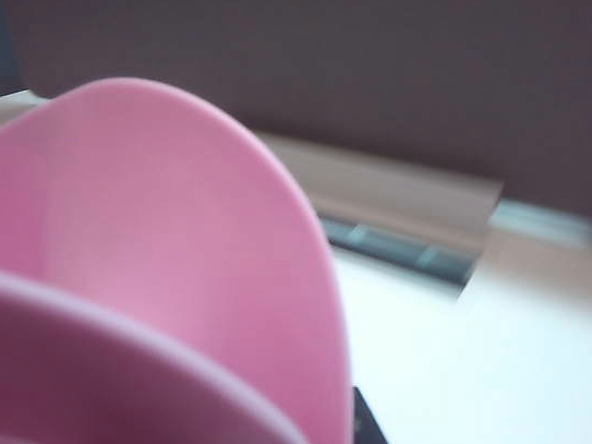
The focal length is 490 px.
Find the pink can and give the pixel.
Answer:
(155, 259)

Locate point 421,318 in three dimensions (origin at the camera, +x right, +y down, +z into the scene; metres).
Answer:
(0.108, 0.082, 0.423)

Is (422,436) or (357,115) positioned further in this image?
(357,115)

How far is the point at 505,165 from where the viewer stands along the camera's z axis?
494mm

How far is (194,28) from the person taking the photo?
23.85 inches

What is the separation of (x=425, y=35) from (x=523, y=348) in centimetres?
29.8

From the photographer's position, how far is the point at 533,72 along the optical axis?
0.442 meters

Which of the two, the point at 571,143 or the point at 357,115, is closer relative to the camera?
the point at 571,143

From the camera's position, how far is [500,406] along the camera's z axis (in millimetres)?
344

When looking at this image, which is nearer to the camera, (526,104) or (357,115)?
(526,104)

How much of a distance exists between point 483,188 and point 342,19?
0.226m

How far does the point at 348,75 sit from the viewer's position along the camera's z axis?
1.748 feet

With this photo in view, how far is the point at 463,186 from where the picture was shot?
51.2cm

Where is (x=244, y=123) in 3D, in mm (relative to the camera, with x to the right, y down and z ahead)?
(-66, -126, 636)

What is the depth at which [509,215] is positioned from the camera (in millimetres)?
530

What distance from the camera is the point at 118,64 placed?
2.294ft

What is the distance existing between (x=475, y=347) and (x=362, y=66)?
0.302 m

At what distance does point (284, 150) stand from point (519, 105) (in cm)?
26.2
